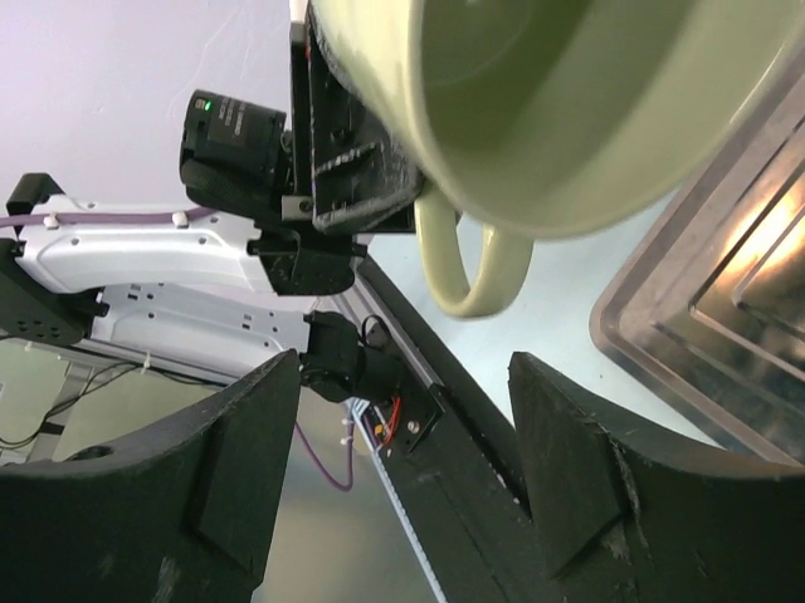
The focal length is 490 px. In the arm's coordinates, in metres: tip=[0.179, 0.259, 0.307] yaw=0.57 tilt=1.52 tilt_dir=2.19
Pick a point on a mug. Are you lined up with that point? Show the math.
Mug: at (551, 116)
Where the gripper would land if lowered straight down: (750, 502)
Offset right in the picture ≈ 0.068 m (measured parallel to the ground, though from here the point appears left of the landing spot)
Offset up in the picture ≈ 0.041 m
Picture right, in the arm's axes = (cos(yaw), sin(yaw)) = (cos(0.57), sin(0.57)) = (0.842, 0.540)
Picture up, in the arm's axes = (-sin(yaw), cos(yaw)) = (-0.540, 0.842)
Move = offset right × picture right + offset up × picture up = 0.068 × (0.842, 0.540) + 0.041 × (-0.540, 0.842) = (0.035, 0.071) m
Goal = tip + move = (0.179, 0.259) + (0.035, 0.071) = (0.214, 0.330) m
Distance to move = √(0.035² + 0.071²) = 0.079 m
Lined up (within 0.02 m)? 0.079 ≥ 0.02, so no
